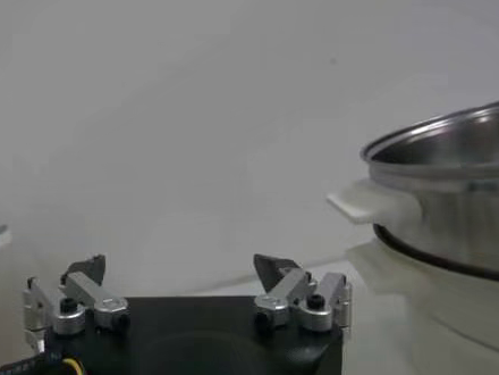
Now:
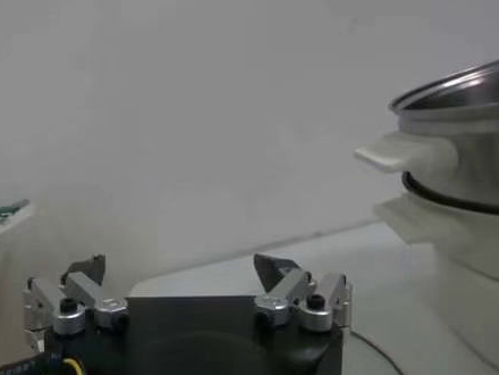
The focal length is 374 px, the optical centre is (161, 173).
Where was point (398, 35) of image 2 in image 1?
[373, 77]
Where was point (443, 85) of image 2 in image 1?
[412, 133]
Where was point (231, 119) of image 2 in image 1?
[212, 151]
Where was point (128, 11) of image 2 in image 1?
[113, 42]
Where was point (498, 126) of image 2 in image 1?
[460, 187]
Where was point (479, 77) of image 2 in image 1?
[444, 126]
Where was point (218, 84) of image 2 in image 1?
[200, 116]
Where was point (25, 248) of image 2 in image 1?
[1, 273]
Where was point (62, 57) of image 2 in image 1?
[47, 83]
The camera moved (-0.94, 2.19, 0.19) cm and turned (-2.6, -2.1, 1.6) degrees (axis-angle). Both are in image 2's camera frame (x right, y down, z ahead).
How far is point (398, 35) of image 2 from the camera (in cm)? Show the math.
In image 1: (373, 77)
Lens distortion: small
Corrected for the turn = (373, 77) rotated by (2.6, 2.1, -1.6) degrees = (391, 50)
Parallax in y = 50 - 35 = 15 px
Pixels from centre = 50 - 173 = -123 px
Depth = (focal length * move down - pixels from centre * move ahead) / parallax = (374 * 2.19 - (-123) * 0.19) / 15 = (819.06 - (-23.37)) / 15 = 842.43 / 15 = 56.2 cm
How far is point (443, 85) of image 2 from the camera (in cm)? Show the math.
In image 1: (412, 133)
Lens distortion: too large to triangulate
Estimated depth: about 38.4 cm
